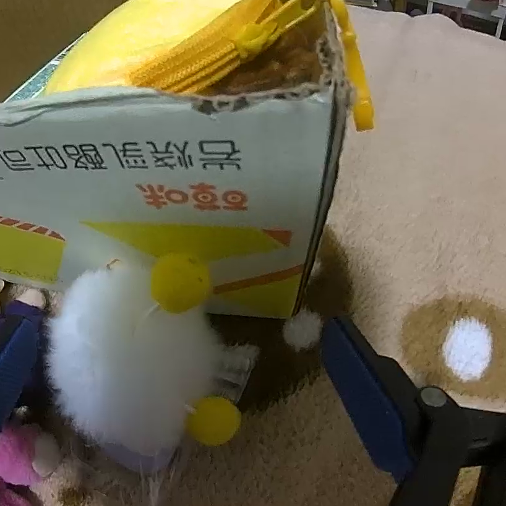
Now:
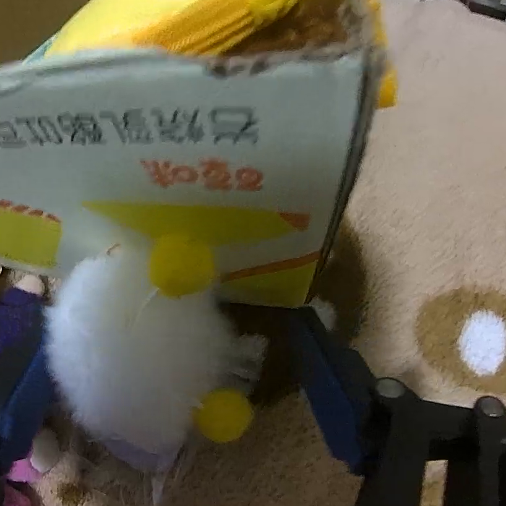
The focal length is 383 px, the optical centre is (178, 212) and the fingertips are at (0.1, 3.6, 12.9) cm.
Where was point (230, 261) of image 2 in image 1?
[221, 275]
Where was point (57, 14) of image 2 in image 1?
[57, 33]
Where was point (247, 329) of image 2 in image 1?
[238, 339]
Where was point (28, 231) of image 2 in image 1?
[32, 247]
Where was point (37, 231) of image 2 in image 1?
[40, 248]
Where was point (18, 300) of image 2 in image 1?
[20, 312]
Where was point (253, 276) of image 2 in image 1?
[243, 289]
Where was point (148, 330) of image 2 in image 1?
[146, 341]
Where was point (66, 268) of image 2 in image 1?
[67, 282]
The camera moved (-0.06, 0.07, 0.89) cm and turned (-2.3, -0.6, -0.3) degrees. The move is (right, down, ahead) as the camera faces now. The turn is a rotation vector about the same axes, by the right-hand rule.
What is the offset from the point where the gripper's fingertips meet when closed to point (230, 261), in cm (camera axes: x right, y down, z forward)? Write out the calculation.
In image 1: (221, 275)
Lens distortion: small
Without the rotation = (221, 275) rotated by (2.3, 0.6, 0.3) degrees = (225, 260)
Disparity in x = 225 - 230 = -5 px, too small to triangulate
Depth by eye: about 11.1 cm
Right of the camera = (x - centre x) * depth / focal length = (230 - 178) * 11.1 / 383 = 1.5 cm
Down from the camera = (y - centre y) * depth / focal length = (261 - 212) * 11.1 / 383 = 1.4 cm
Offset = (right, down, depth) - fingertips = (1.5, 1.4, 11.1) - (0.1, 3.6, 12.9) = (1.4, -2.2, -1.8) cm
Is that point where the fingertips would close? no
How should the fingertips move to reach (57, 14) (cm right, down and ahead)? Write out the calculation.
In image 1: (57, 33)
Lens distortion: too large to triangulate
Depth by eye: about 19.9 cm
Right of the camera: about -7.3 cm
Down from the camera: about -11.9 cm
Offset = (right, down, depth) - fingertips = (-7.3, -11.9, 19.9) - (0.1, 3.6, 12.9) = (-7.4, -15.5, 7.0) cm
Is that point where the fingertips would close? no
